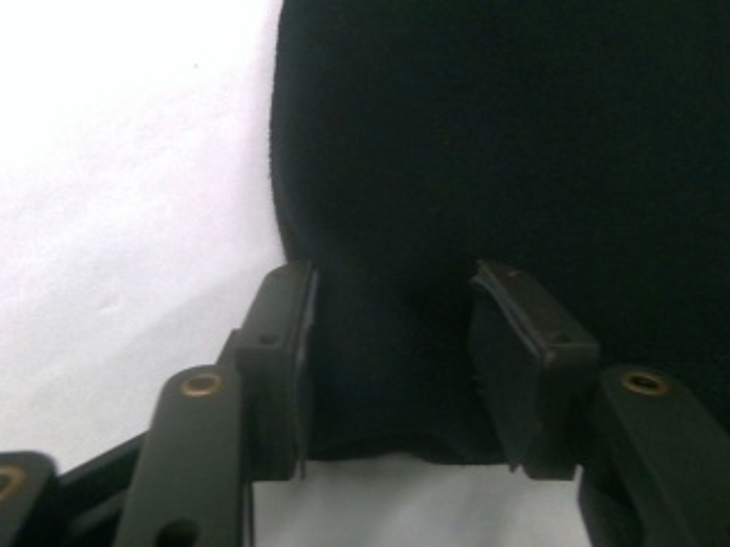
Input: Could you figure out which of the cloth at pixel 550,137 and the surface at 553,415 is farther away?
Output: The cloth at pixel 550,137.
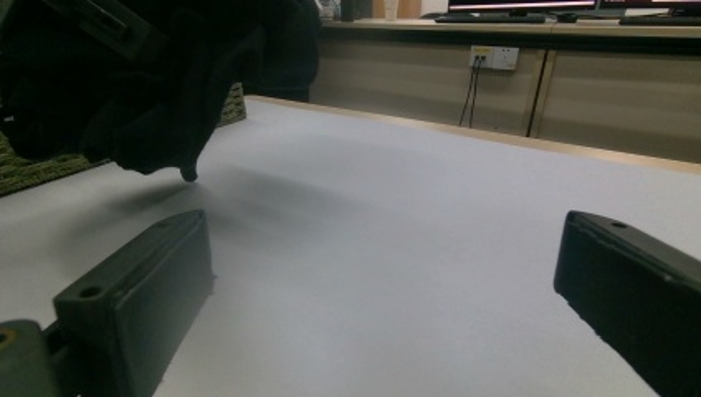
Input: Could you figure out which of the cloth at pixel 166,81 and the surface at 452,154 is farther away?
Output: The surface at 452,154.
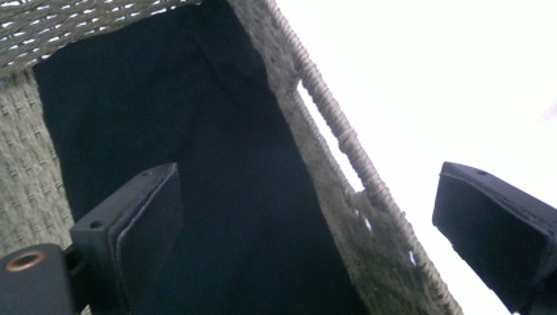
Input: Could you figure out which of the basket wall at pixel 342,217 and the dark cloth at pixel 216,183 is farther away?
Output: The dark cloth.
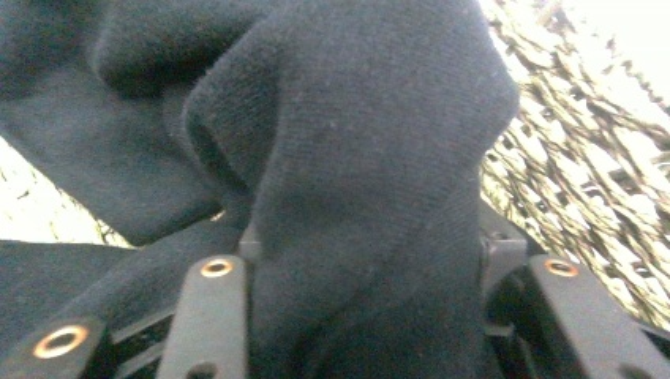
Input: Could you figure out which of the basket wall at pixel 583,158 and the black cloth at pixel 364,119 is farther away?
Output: The basket wall.
